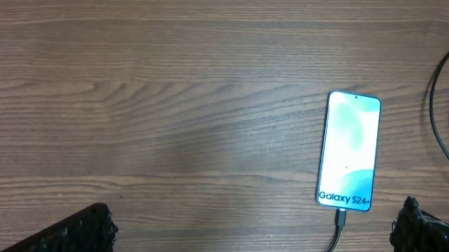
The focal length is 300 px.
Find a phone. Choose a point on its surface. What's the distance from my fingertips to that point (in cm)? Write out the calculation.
Where the fingertips would meet: at (255, 221), depth ≈ 9.5 cm
Phone: at (353, 121), depth ≈ 41.3 cm
Ahead = object depth − fingertip depth = 41.3 − 9.5 = 31.8 cm
Right of the fingertips ≈ 13.1 cm
Down from the fingertips ≈ -2.6 cm
Straight-line distance = √(ahead² + right² + down²) = √(31.8² + 13.1² + (-2.6)²) = 34.5 cm
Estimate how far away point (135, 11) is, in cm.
41.1
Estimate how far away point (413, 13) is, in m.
0.453
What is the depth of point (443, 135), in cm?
43.3
